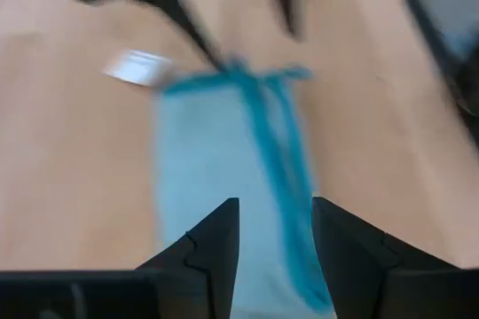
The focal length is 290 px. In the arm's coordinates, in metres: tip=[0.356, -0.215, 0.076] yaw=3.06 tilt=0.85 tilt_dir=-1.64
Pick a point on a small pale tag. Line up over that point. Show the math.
Small pale tag: at (137, 67)
Spot straight below the gripper: (268, 255)
Error right in the image ≈ -0.117 m
Error up in the image ≈ 0.167 m
Image right, in the arm's axes = (cos(yaw), sin(yaw)) = (cos(3.06), sin(3.06)) = (-0.997, 0.082)
Image up, in the arm's axes = (-sin(yaw), cos(yaw)) = (-0.082, -0.997)
Move = error right × image right + error up × image up = -0.117 × (-0.997, 0.082) + 0.167 × (-0.082, -0.997) = (0.103, -0.176) m
New position = tip + move = (0.356, -0.215) + (0.103, -0.176) = (0.459, -0.391) m
Length of the move = √(0.103² + (-0.176)²) = 0.204 m
Lined up already (within 0.02 m)? 0.204 ≥ 0.02, so no
